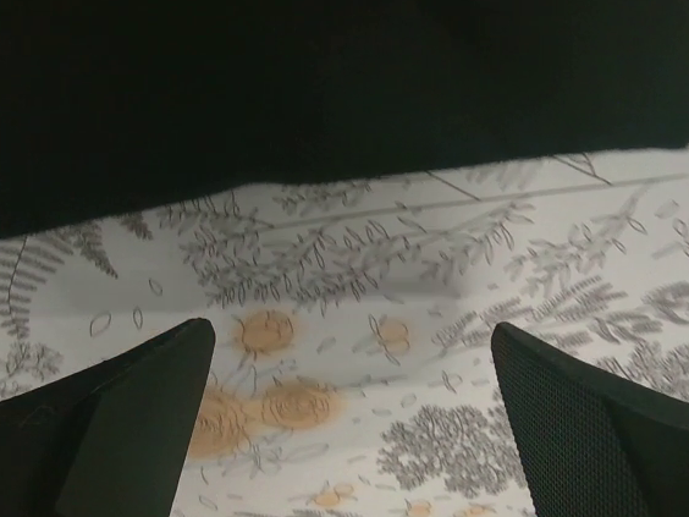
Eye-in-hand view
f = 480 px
The z-distance from the camera to the spot at (534, 171) is 140 millimeters.
In this image, the depth of the spot at (25, 54) is roughly 114 millimeters.
The spot at (251, 291) is at a depth of 158 millimeters.
Seen from the camera, the spot at (154, 227) lies at a depth of 144 millimeters.
